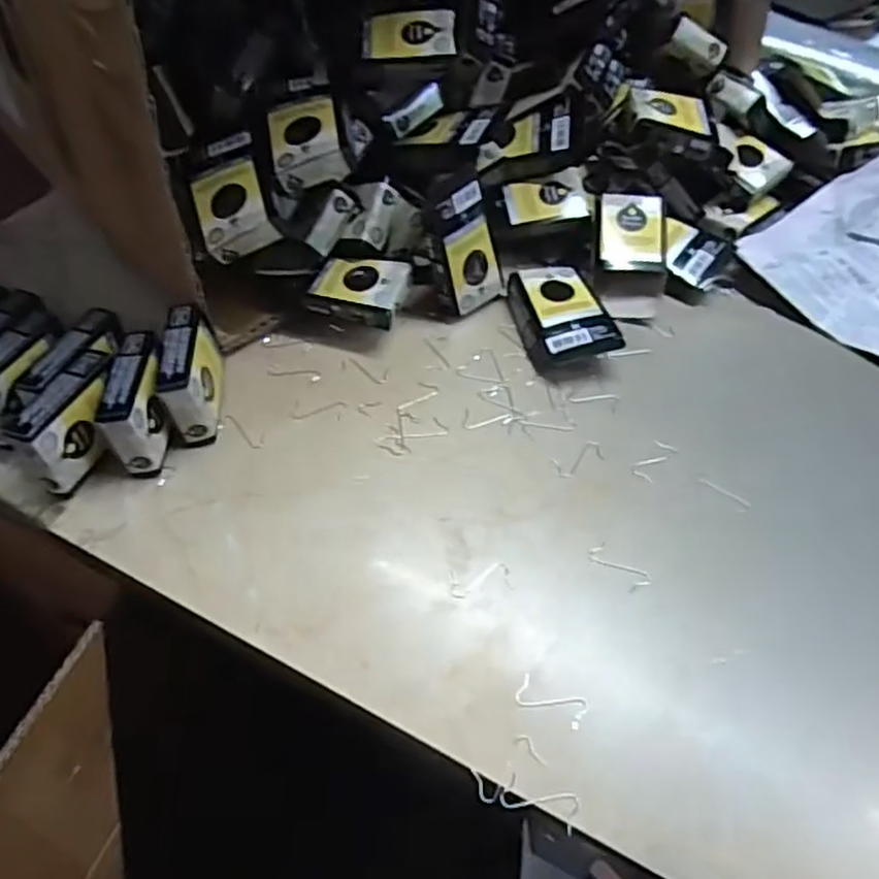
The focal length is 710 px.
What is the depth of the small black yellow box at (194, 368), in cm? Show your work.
Opposite edges: (196, 307), (185, 445)
True span ≈ 8.8 cm
Apparent span = √((196 − 185)² + (445 − 307)²) = 138 px
Depth = focal length × true span ÷ apparent span = 710 × 8.8 ÷ 138 = 45.3 cm
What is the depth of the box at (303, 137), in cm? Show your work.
Opposite edges: (300, 95), (316, 185)
True span ≈ 6.2 cm
Apparent span = √((316 − 300)² + (185 − 95)²) = 91 px
Depth = focal length × true span ÷ apparent span = 710 × 6.2 ÷ 91 = 48.4 cm
